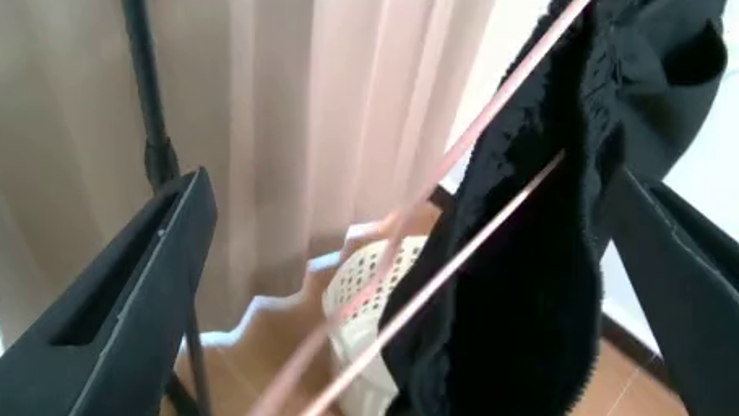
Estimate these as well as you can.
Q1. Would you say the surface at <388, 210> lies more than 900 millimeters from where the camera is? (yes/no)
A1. Yes.

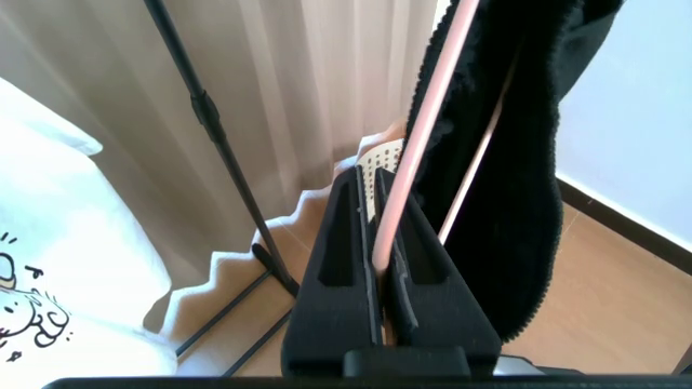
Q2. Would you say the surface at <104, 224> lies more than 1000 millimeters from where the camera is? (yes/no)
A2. No.

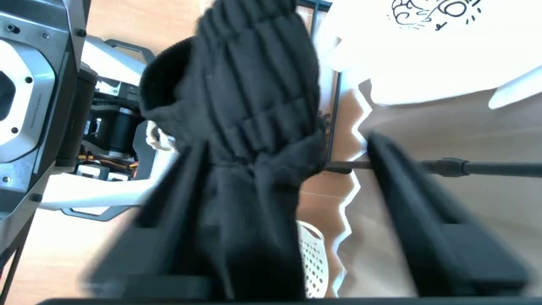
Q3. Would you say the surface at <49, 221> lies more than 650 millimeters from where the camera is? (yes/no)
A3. Yes.

